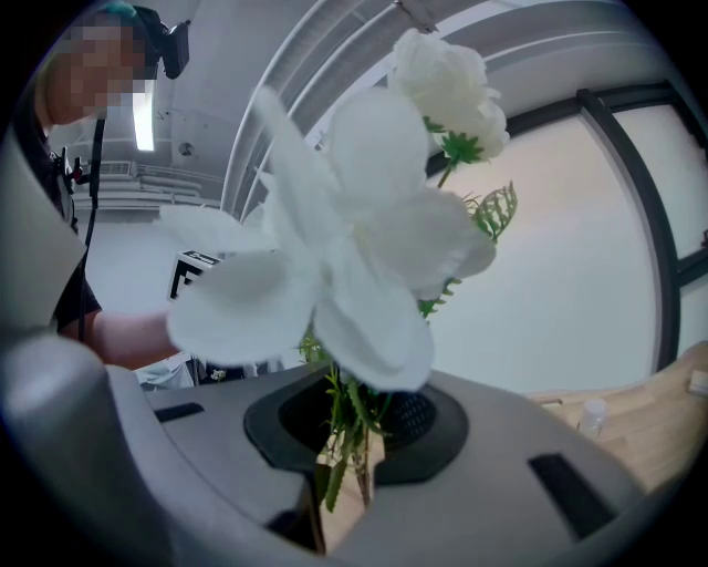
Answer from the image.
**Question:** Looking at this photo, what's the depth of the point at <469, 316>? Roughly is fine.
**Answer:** 70 cm

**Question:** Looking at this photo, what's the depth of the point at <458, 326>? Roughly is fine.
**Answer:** 73 cm

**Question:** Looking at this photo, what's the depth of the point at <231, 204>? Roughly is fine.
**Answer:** 108 cm

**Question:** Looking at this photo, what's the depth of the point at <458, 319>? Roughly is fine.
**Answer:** 74 cm

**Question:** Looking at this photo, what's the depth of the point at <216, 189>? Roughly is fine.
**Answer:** 181 cm

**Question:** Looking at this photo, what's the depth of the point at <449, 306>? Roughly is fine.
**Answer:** 77 cm

